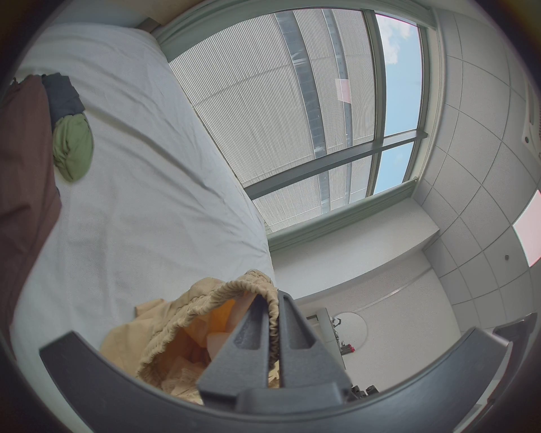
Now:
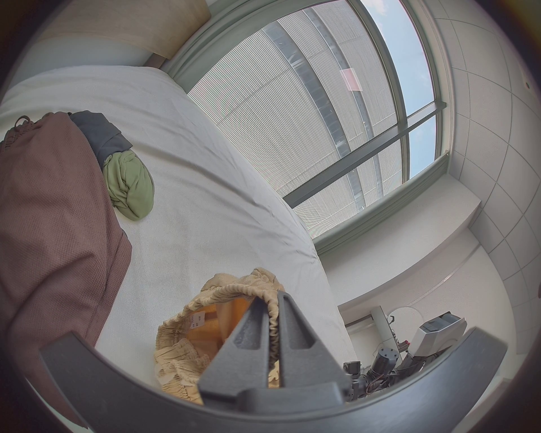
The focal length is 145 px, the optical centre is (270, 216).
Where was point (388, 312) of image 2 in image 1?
[333, 315]
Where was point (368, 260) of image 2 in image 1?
[319, 262]
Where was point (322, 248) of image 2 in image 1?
[276, 244]
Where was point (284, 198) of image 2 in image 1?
[246, 187]
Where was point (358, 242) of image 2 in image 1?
[313, 244]
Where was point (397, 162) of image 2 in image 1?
[365, 177]
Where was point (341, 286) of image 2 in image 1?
[290, 284]
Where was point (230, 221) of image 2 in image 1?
[168, 198]
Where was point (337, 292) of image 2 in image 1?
[285, 289]
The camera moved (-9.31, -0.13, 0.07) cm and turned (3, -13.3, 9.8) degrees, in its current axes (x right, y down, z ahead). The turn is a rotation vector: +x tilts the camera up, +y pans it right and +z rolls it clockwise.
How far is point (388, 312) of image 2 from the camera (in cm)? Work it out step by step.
In image 1: (333, 315)
Lens distortion: too large to triangulate
Depth by eye ≈ 151.7 cm
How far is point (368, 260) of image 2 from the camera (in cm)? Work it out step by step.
In image 1: (319, 262)
Lens distortion: too large to triangulate
Depth by eye ≈ 166.6 cm
